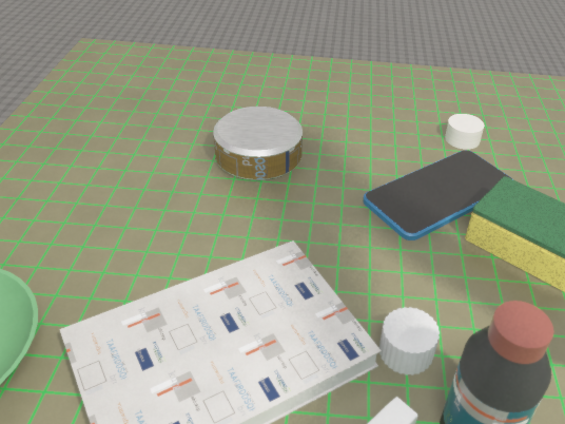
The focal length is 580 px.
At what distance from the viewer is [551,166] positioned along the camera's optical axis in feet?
1.866

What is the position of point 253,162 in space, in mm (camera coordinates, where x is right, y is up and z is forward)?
(-26, 45, 530)

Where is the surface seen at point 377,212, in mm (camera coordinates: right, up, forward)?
(85, 0, 505)

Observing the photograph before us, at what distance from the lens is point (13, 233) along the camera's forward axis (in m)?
0.494

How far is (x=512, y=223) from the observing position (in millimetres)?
447

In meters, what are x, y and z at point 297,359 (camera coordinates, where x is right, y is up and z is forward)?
(0.010, -0.095, 0.378)

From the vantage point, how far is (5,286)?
0.426 meters

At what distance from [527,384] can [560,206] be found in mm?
227

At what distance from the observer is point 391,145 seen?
1.952 feet

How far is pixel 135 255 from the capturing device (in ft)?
1.556

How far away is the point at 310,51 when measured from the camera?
2.880m

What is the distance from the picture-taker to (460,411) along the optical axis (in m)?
0.321

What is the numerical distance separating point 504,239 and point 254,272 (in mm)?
203

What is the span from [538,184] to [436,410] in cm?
28.1

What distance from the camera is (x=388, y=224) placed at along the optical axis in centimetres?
49.8
